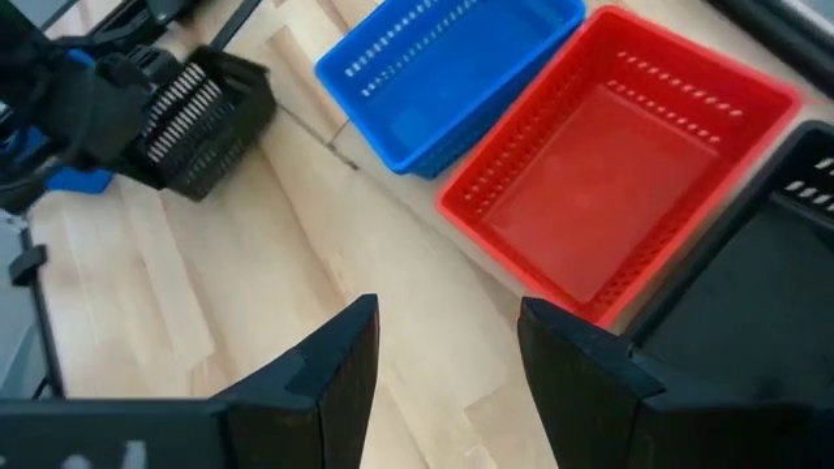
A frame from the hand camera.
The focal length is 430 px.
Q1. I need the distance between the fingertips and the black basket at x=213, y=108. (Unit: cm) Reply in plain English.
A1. It measures 38.7 cm.

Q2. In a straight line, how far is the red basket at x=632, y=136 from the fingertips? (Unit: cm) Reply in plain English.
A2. Around 23.8 cm to the red basket at x=632, y=136.

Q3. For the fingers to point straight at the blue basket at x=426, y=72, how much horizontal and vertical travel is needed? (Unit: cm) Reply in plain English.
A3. Go 0.1 cm to the left and 6.1 cm up.

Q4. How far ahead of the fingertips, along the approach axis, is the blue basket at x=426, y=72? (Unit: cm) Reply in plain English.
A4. 28.3 cm or so.

